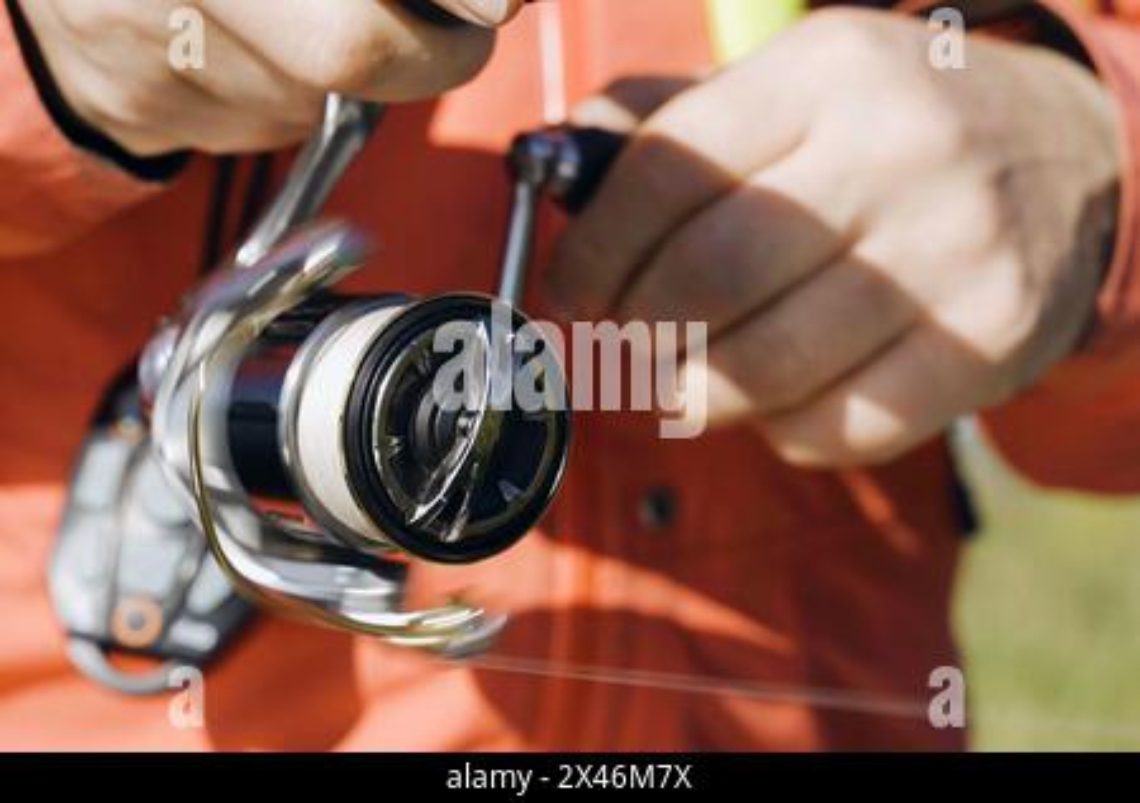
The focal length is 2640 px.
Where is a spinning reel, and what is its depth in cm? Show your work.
Position in the image: (320, 436)
Endpoints: (77, 659), (619, 143)
Span in the image = sqrt((619 - 77)**2 + (659 - 143)**2) = 748 px
Real span ~ 14.0 cm
Distance = focal length * real span / span in the image = 2640 * 14.0 / 748 = 49.4 cm
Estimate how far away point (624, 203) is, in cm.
56.8
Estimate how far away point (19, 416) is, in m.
0.60
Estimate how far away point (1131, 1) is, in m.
0.71
